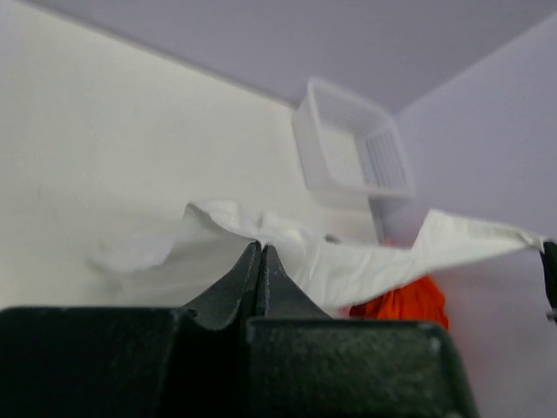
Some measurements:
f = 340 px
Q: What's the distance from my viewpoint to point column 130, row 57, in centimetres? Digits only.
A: 61
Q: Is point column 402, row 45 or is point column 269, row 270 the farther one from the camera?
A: point column 402, row 45
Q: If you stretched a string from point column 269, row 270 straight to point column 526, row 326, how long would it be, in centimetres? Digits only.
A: 80
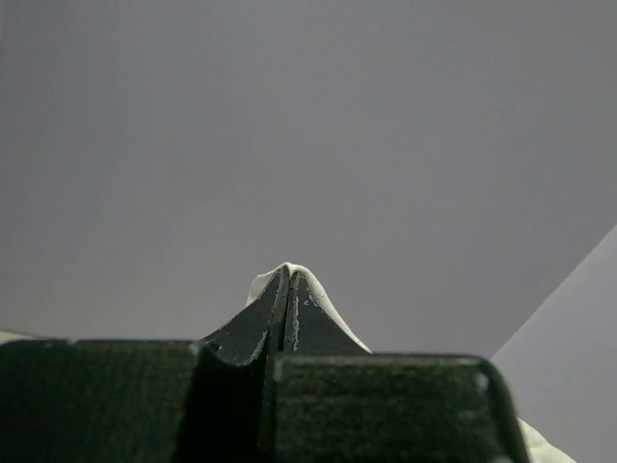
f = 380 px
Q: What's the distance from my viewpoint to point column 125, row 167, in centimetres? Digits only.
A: 60
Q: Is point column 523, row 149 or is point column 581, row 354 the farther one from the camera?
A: point column 581, row 354
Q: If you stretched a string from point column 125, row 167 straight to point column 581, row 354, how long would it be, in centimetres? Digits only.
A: 102
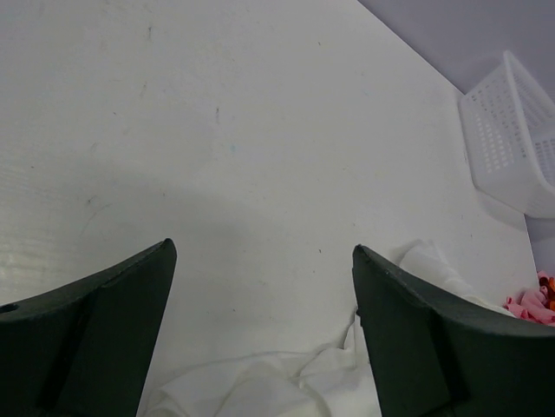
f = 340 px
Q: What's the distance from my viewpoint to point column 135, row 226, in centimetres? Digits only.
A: 24
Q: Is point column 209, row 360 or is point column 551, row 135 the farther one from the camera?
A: point column 551, row 135
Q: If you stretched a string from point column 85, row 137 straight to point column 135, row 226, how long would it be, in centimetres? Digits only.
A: 7
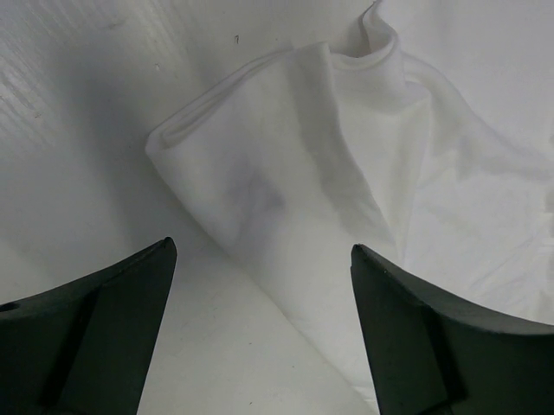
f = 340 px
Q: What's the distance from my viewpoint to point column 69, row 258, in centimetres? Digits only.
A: 17
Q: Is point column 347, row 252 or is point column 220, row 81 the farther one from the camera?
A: point column 347, row 252
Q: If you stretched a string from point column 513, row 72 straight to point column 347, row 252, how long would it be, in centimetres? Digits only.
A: 18
